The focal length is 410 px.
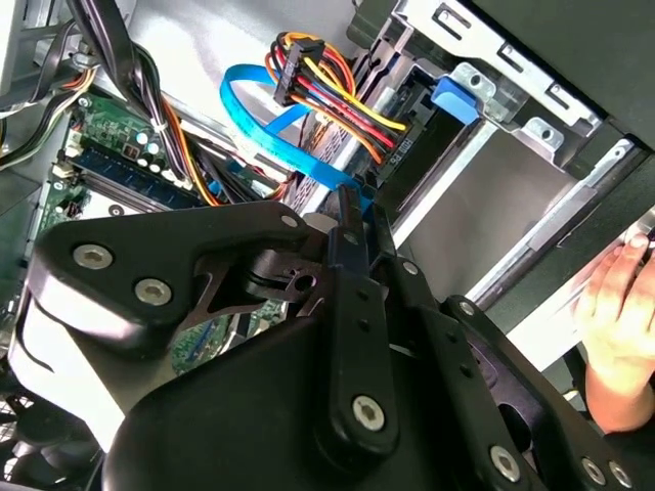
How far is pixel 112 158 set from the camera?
0.29 m

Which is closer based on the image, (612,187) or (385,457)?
(385,457)

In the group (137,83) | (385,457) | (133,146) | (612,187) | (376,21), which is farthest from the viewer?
(133,146)

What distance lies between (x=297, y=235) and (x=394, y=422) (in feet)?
0.19

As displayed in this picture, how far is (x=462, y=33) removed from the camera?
0.12 m

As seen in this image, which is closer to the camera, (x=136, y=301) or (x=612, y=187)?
(x=136, y=301)

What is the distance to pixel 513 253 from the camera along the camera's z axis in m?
0.17

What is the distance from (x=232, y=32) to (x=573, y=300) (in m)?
0.40

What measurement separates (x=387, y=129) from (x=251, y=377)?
107 millimetres

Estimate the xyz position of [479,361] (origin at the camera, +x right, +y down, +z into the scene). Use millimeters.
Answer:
(43, 33, 112)

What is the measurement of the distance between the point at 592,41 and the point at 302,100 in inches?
3.70

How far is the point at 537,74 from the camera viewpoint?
5.05 inches

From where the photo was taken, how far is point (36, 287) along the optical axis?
6.9cm

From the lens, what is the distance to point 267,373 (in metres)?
0.07

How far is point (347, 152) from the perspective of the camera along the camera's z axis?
0.542 ft

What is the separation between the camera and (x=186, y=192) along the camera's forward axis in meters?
0.30

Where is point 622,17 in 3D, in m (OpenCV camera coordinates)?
(0.087, -0.066, 0.117)

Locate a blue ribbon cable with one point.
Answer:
[256, 131]
